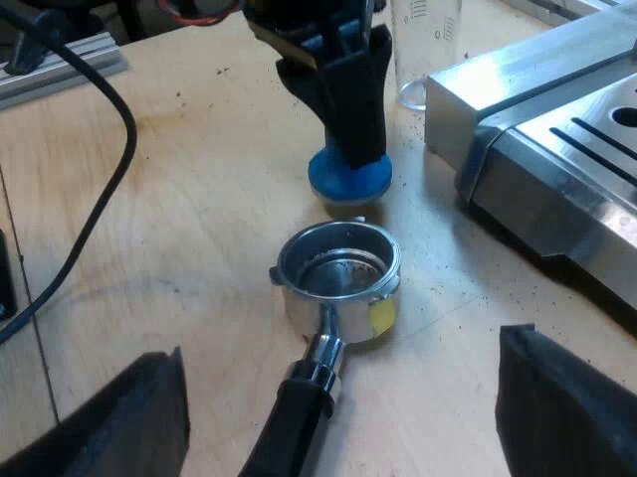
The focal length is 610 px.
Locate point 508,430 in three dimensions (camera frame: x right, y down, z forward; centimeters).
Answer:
(3.2, 3.2, 10.9)

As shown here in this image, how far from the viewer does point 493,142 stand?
32.4 cm

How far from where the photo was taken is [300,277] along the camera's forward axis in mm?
295

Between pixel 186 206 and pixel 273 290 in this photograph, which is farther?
pixel 186 206

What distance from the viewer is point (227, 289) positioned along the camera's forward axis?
33.7 cm

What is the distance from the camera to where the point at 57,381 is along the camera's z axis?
303 millimetres

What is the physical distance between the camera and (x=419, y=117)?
17.21 inches

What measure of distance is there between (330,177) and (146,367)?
0.25m

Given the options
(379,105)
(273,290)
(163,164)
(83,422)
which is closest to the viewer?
(83,422)

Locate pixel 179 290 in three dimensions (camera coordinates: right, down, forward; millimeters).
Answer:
(-82, 23, 339)

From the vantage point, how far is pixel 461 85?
367mm

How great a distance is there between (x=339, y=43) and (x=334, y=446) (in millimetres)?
172

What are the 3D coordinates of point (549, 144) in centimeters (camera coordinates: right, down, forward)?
(11.3, -5.3, 31.1)

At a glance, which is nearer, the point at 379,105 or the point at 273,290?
the point at 379,105

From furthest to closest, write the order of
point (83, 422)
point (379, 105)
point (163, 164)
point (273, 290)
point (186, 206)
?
1. point (163, 164)
2. point (186, 206)
3. point (273, 290)
4. point (379, 105)
5. point (83, 422)

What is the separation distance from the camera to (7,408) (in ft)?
0.97

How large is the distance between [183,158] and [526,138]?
0.23 meters

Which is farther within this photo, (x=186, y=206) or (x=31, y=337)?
(x=186, y=206)

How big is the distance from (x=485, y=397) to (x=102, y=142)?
0.33 m

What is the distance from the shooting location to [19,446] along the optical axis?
280mm

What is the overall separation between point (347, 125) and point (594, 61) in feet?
0.57

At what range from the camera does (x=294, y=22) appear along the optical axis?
267 millimetres

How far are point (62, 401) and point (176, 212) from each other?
13.8 centimetres
